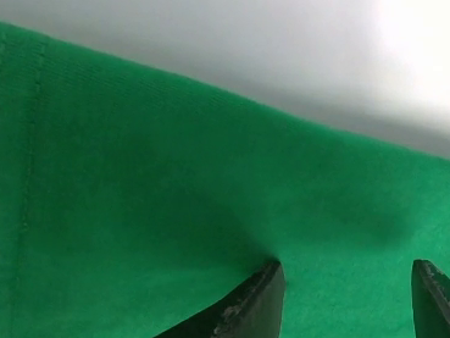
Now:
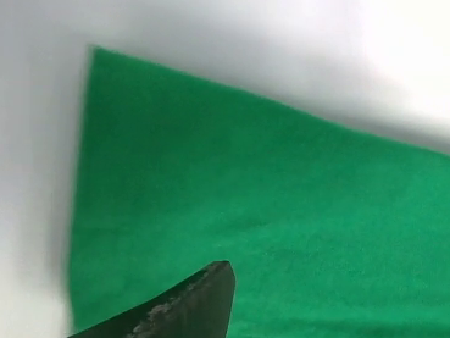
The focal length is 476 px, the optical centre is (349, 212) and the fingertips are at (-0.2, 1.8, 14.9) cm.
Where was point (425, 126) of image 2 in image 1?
[438, 123]
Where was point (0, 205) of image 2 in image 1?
out of view
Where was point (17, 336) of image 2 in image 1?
out of view
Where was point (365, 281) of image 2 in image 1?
[348, 313]
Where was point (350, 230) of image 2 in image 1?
[334, 255]
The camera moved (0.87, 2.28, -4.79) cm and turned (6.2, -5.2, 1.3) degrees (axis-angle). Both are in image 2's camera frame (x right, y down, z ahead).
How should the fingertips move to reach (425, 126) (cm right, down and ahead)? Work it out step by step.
In image 1: (438, 123)
Lens distortion: small
Corrected for the turn = (438, 123) rotated by (-6.2, 5.2, -1.3) degrees = (480, 172)
Parallax in x = 480 - 425 = 55 px
Pixels from centre = 480 - 349 = 131 px
Depth = (focal length * move right - pixels from centre * move ahead) / parallax = (476 * 0.87 - 131 * (-4.79)) / 55 = (414.12 - (-627.49)) / 55 = 1041.61 / 55 = 18.9 cm
Right of the camera = (x - centre x) * depth / focal length = (425 - 349) * 18.9 / 476 = 3.0 cm
Down from the camera = (y - centre y) * depth / focal length = (126 - 212) * 18.9 / 476 = -3.4 cm
From the fingertips = (right, down, depth) - fingertips = (3.0, -3.4, 18.9) - (-0.2, 1.8, 14.9) = (3.2, -5.2, 4.0) cm
Would the fingertips close on that exact spot? no
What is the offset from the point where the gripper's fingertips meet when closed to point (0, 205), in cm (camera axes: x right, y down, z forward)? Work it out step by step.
In image 1: out of view, so can't triangulate
Estimated depth ~ 15.1 cm
Right of the camera = (x - centre x) * depth / focal length = (0 - 349) * 15.1 / 476 = -11.1 cm
Down from the camera = (y - centre y) * depth / focal length = (205 - 212) * 15.1 / 476 = -0.2 cm
From the fingertips = (right, down, depth) - fingertips = (-11.1, -0.2, 15.1) - (-0.2, 1.8, 14.9) = (-10.9, -2.0, 0.2) cm
Would the fingertips close on that exact spot? no
